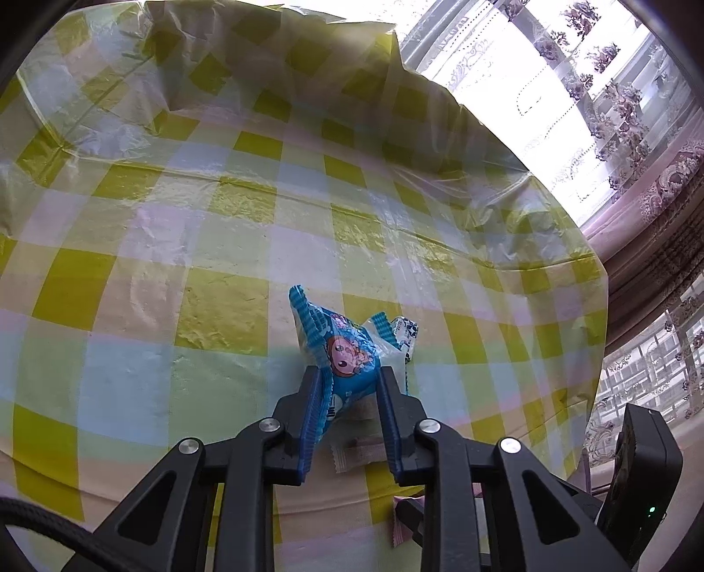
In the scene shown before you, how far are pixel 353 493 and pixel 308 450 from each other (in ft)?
0.29

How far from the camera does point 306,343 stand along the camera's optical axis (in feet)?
0.43

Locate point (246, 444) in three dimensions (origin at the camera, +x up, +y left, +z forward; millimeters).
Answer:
(-40, 29, 67)

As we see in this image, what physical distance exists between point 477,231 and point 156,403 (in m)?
0.47

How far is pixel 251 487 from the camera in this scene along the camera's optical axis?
51 mm

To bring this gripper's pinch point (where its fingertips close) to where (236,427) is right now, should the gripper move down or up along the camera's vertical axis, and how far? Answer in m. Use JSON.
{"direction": "down", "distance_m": 0.030}

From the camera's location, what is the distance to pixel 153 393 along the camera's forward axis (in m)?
0.11

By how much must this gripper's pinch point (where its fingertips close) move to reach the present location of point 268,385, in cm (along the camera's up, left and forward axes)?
(-1.2, 4.5, 1.5)

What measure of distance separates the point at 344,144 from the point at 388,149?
9.0 cm

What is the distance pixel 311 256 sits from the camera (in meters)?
0.21

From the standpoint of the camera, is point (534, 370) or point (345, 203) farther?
point (534, 370)

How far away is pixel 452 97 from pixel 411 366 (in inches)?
18.40

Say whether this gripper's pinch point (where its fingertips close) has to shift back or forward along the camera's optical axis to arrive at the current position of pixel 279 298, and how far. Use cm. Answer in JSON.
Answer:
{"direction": "forward", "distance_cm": 4.8}

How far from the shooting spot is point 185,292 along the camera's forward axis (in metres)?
0.15

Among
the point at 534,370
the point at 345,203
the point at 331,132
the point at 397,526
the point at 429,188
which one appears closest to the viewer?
the point at 397,526

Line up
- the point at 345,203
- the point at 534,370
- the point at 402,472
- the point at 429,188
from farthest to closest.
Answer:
the point at 429,188 → the point at 534,370 → the point at 345,203 → the point at 402,472

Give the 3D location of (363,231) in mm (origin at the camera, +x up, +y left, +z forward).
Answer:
(73, -16, 264)

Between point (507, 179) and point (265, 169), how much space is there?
0.47 meters

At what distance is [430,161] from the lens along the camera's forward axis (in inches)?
16.60

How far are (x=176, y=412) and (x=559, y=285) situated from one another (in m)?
0.52

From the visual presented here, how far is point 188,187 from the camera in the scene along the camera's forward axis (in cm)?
18.7

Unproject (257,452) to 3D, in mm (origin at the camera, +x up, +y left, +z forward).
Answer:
(-41, 25, 64)

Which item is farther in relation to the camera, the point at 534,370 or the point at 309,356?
the point at 534,370

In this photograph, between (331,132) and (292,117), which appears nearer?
(292,117)

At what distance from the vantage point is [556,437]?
267 mm

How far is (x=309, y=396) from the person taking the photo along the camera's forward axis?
0.09 meters

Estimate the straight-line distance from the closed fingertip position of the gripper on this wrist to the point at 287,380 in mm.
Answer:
43
